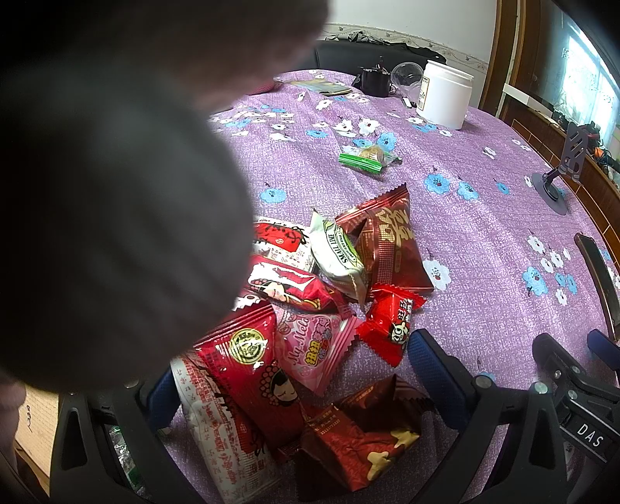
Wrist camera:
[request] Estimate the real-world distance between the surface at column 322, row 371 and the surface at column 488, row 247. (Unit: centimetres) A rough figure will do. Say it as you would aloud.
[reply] Fifteen centimetres.
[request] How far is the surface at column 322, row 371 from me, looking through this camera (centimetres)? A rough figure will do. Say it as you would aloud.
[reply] Nine centimetres.
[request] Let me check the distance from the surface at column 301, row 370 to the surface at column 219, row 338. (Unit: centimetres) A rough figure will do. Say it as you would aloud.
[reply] Three centimetres.
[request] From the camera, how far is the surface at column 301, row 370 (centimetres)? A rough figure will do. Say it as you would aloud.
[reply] Nine centimetres.
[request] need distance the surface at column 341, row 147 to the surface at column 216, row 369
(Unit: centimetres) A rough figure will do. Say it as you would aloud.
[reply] Twenty-one centimetres.
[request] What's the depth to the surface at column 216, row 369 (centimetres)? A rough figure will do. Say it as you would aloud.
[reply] Seven centimetres.
